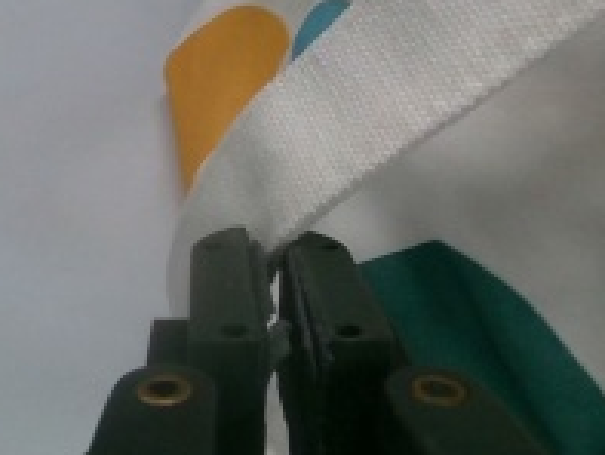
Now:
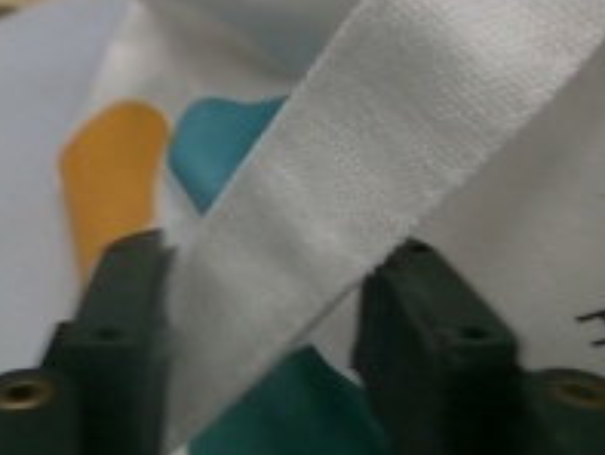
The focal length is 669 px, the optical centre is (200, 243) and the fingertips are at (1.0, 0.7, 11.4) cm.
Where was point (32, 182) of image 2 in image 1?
[137, 89]
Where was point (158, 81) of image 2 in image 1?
out of view
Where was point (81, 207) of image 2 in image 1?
[189, 111]
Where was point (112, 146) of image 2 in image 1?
[225, 51]
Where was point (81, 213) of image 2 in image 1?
[188, 117]
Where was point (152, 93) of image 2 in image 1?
out of view
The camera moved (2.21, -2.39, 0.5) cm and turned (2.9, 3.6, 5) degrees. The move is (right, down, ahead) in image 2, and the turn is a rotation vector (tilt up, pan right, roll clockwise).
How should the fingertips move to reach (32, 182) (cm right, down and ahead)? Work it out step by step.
Match in image 1: (137, 89)
Lens distortion: small
Corrected for the turn = (137, 89) rotated by (-2.9, -3.6, -5) degrees = (83, 131)
Disparity in x = 83 - 32 = 51 px
Pixels from centre = 83 - 200 = -117 px
Depth = (focal length × move right - pixels from centre × move ahead) / disparity = (669 × 2.21 - (-117) × 0.5) / 51 = (1478.49 - (-58.5)) / 51 = 1536.99 / 51 = 30.1 cm
Right of the camera = (x - centre x) × depth / focal length = (32 - 200) × 30.1 / 669 = -7.6 cm
Down from the camera = (y - centre y) × depth / focal length = (182 - 243) × 30.1 / 669 = -2.7 cm
From the fingertips = (right, down, depth) - fingertips = (-7.6, -2.7, 30.1) - (1.0, 0.7, 11.4) = (-8.6, -3.4, 18.7) cm
Between the fingers? no
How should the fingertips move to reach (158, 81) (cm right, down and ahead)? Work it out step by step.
Match in image 1: out of view, so can't triangulate
Depth by eye ≈ 24.6 cm
Right of the camera = (x - centre x) × depth / focal length = (158 - 200) × 24.6 / 669 = -1.5 cm
Down from the camera = (y - centre y) × depth / focal length = (81 - 243) × 24.6 / 669 = -6.0 cm
From the fingertips = (right, down, depth) - fingertips = (-1.5, -6.0, 24.6) - (1.0, 0.7, 11.4) = (-2.5, -6.7, 13.2) cm
Between the fingers? no
